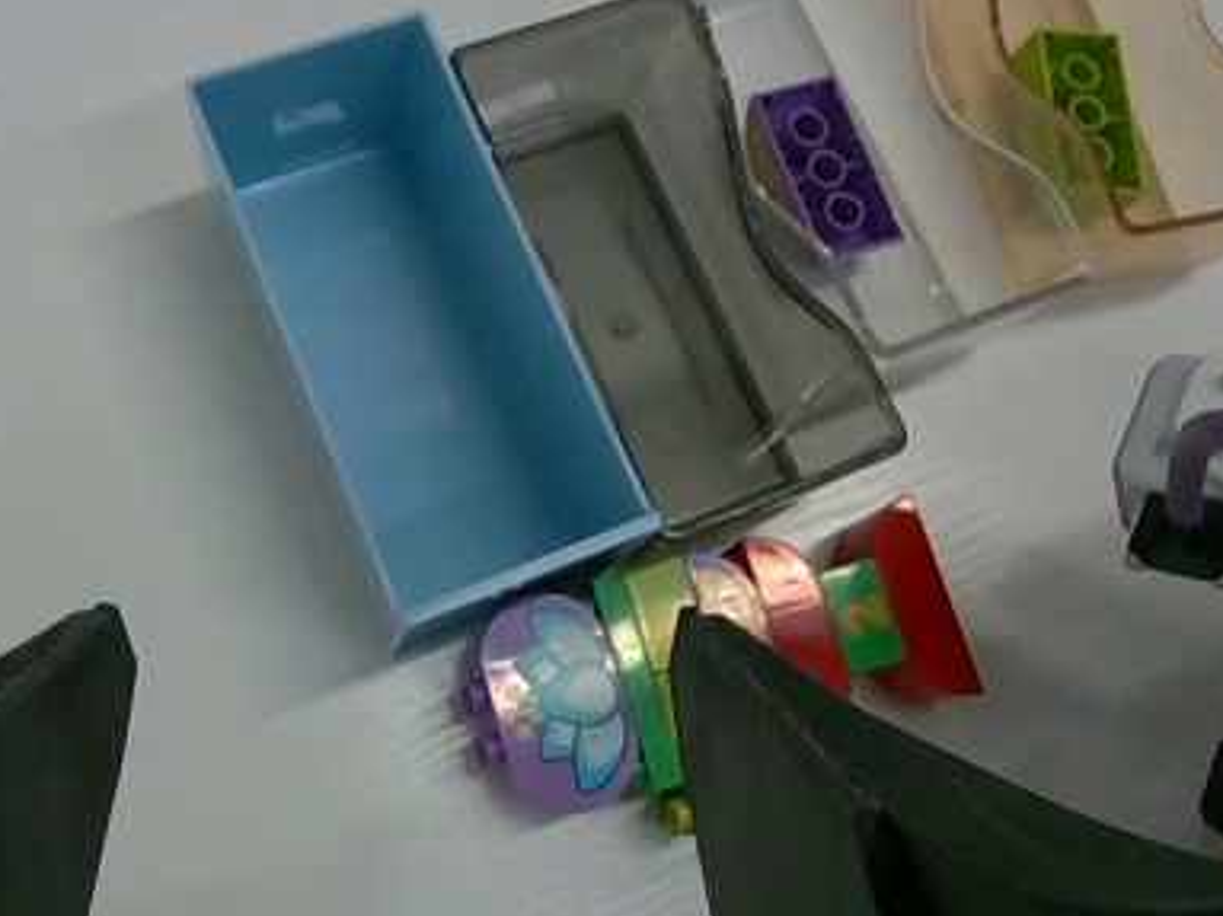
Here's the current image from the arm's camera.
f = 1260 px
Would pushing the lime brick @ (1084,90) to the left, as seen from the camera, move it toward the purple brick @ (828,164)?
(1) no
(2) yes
(2)
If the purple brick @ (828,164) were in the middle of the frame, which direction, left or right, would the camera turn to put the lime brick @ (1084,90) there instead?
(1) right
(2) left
(1)
